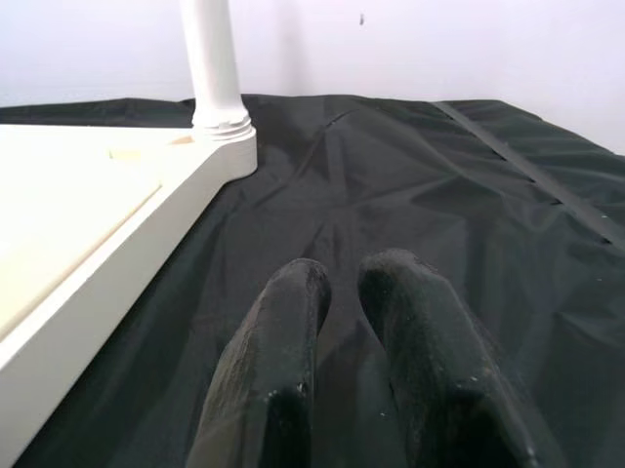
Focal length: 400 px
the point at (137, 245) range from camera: 196 mm
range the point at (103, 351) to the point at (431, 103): 443 mm
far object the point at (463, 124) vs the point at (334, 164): The point at (463, 124)
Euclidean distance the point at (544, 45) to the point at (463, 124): 121 mm
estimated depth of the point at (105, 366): 166 mm
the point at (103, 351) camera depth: 172 mm
